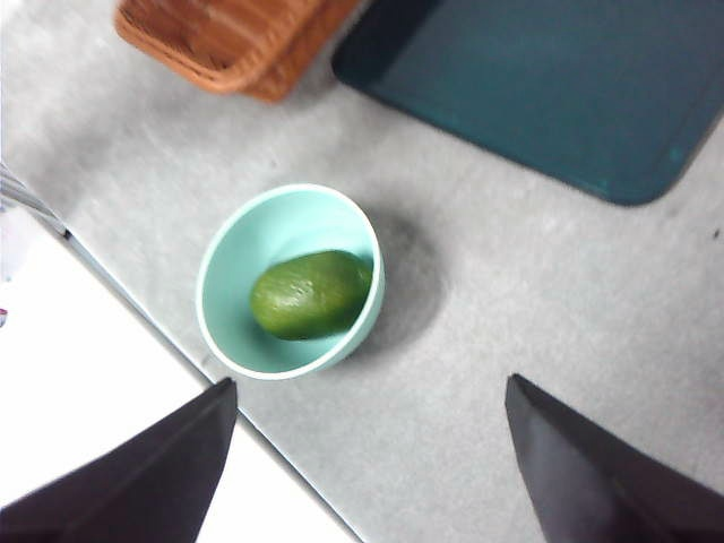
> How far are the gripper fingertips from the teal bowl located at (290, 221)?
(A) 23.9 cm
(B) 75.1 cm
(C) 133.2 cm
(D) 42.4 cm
(A) 23.9 cm
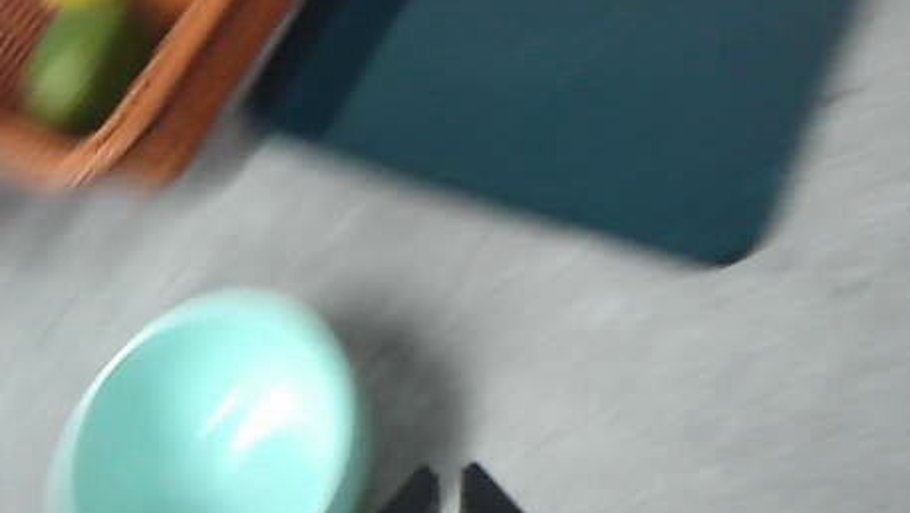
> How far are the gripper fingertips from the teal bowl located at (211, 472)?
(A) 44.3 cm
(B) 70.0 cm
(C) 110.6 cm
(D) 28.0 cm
(D) 28.0 cm
